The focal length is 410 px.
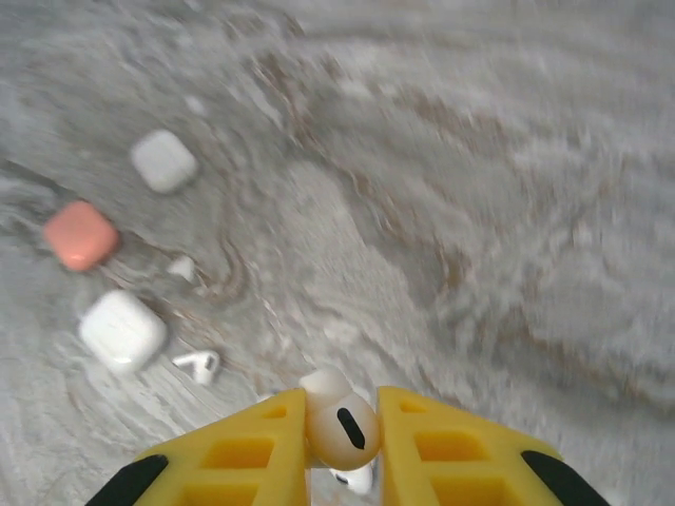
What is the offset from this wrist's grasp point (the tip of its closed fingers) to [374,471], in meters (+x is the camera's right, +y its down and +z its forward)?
(0.019, 0.088, 0.137)

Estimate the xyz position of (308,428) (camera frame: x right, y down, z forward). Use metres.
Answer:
(-0.006, 0.036, 0.083)

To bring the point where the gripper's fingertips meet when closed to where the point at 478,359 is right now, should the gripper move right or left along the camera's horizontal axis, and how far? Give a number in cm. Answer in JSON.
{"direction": "right", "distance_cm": 8.4}

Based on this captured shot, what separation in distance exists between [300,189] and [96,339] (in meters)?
0.18

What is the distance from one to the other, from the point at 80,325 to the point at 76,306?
0.119 feet

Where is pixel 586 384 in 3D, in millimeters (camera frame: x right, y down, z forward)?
(143, 76, 235)

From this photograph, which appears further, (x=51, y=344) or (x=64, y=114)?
(x=64, y=114)

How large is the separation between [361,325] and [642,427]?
0.17 metres

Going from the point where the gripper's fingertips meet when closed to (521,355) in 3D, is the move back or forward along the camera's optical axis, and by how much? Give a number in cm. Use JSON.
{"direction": "forward", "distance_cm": 15.5}

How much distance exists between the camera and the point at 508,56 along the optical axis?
369 mm

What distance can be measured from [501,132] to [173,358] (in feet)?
0.99

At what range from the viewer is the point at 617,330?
0.25 m

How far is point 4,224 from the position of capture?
14.28 inches

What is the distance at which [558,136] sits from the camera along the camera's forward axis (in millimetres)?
320

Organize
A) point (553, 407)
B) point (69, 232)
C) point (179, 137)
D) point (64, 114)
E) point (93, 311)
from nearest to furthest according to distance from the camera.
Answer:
point (553, 407) → point (93, 311) → point (69, 232) → point (179, 137) → point (64, 114)

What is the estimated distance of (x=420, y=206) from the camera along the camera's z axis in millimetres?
308

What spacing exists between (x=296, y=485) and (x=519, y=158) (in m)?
0.31

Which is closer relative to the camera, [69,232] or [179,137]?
[69,232]

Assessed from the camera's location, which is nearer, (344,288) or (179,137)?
(344,288)

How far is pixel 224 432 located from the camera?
0.07m

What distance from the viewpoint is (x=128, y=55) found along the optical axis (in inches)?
17.96

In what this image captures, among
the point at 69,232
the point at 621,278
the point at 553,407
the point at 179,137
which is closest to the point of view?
the point at 553,407

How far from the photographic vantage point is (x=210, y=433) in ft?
0.23

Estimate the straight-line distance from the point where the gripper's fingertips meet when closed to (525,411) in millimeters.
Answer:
184

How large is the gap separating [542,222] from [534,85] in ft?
0.45

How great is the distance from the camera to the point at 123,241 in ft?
1.09

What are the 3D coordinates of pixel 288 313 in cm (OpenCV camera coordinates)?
(-3.5, 4.1, 28.3)
